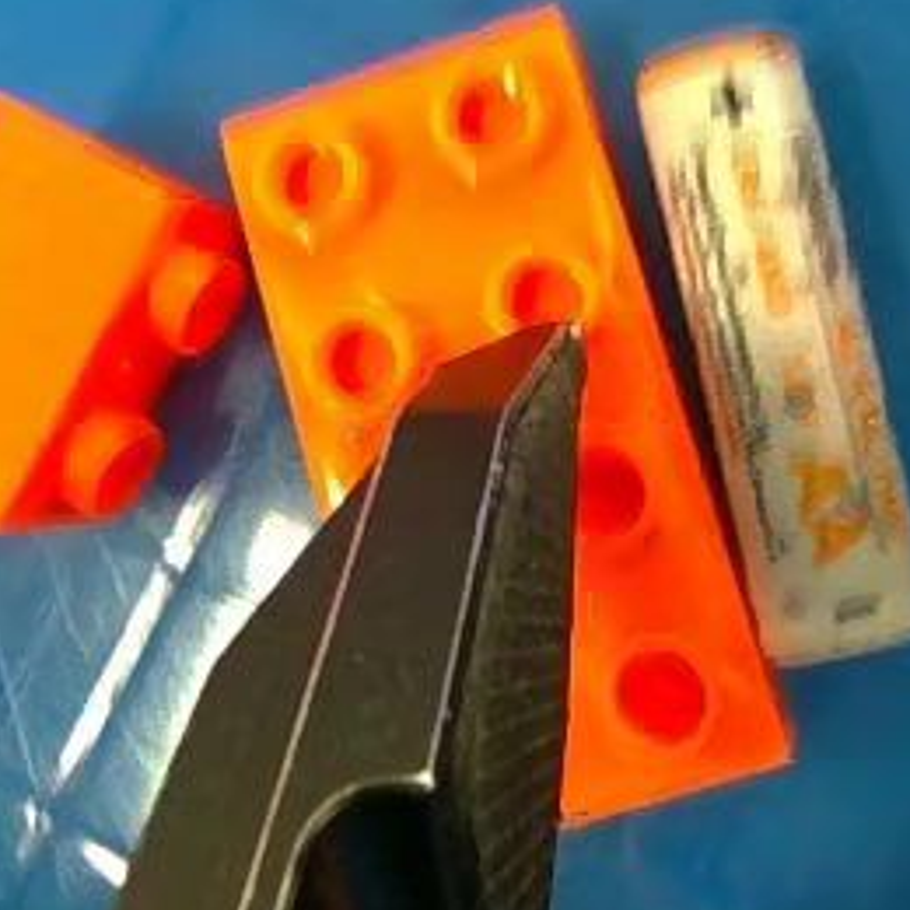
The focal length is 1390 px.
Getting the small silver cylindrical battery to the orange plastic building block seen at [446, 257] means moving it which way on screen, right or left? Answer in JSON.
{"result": "left"}
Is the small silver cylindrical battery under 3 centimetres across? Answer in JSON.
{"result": true}
